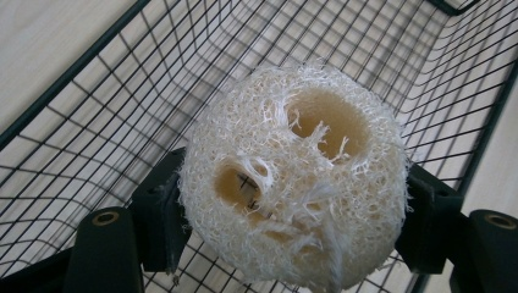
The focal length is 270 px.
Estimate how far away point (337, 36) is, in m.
0.204
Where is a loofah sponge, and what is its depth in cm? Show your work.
Location: (293, 171)
Endpoints: (186, 157), (406, 193)
Size in the image = √((406 - 186)² + (193 - 157)²) = 223 px
True size ≈ 5.8 cm
Depth = focal length × true size / size in the image = 270 × 5.8 / 223 = 7.0 cm
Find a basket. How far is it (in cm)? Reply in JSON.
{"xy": [76, 172], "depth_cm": 15.8}
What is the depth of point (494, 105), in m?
0.114
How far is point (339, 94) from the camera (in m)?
0.072
